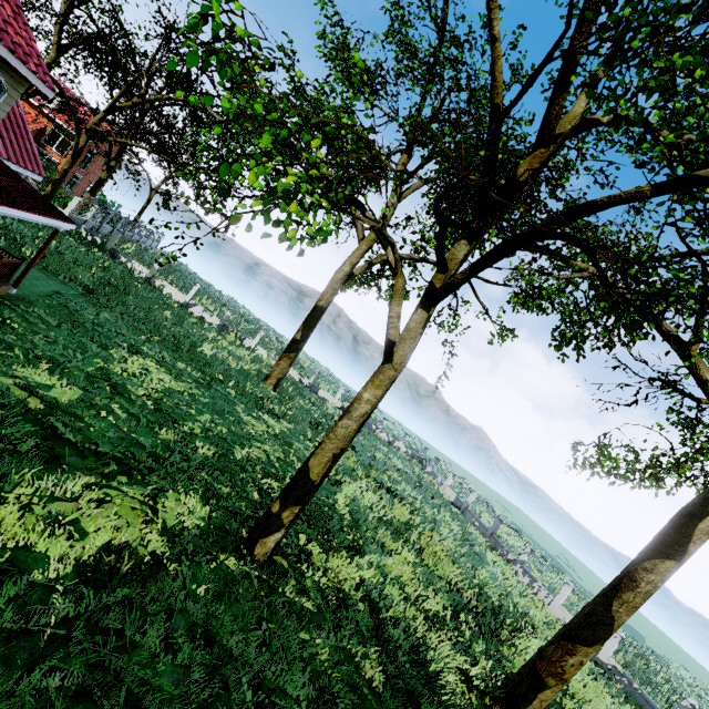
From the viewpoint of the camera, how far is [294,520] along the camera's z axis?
9070mm

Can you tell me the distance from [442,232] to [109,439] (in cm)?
987

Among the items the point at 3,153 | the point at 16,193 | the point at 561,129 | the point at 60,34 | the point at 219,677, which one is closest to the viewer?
the point at 219,677

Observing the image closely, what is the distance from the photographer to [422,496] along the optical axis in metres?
25.9

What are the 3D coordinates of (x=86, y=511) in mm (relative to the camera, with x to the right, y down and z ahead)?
(-5050, 2959, 6691)

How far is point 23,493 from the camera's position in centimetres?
624

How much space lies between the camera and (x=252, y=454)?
13727mm

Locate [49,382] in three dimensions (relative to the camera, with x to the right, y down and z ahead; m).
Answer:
(-7.96, 0.74, 9.25)

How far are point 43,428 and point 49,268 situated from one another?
12765mm

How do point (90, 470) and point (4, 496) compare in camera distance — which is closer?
point (4, 496)

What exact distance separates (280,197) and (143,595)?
6.91m

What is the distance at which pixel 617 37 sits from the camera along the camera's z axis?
5.91 m

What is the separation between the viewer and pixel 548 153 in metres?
8.94

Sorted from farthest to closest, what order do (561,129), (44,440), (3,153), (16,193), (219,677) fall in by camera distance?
(3,153) > (16,193) > (561,129) > (44,440) > (219,677)

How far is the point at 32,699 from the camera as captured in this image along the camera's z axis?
401 centimetres

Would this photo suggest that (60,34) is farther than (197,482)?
Yes

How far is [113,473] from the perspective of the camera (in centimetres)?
802

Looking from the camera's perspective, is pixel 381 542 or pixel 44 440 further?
pixel 381 542

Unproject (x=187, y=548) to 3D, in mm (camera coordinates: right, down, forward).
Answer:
(-3441, 4013, 7316)

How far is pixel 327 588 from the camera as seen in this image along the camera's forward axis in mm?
9422

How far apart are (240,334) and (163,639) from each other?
2693 cm

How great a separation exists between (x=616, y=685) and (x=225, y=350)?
2774 centimetres

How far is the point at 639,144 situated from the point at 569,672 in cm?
1216
